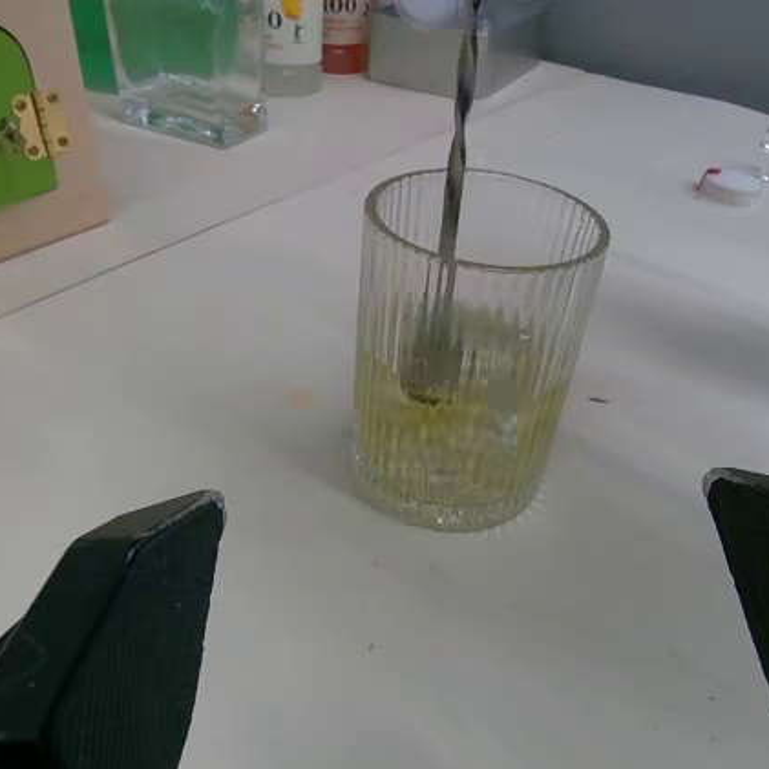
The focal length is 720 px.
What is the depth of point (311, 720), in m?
0.183
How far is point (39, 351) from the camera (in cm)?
29.7
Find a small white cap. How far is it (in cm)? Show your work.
Location: (731, 187)
Edge pixels: (701, 182), (760, 192)
Span in the image = √((760 − 701)² + (192 − 182)²) = 60 px
Actual span ≈ 3.8 cm
Depth = focal length × actual span ÷ span in the image = 720 × 3.8 ÷ 60 = 45.6 cm
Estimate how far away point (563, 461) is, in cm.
26.8
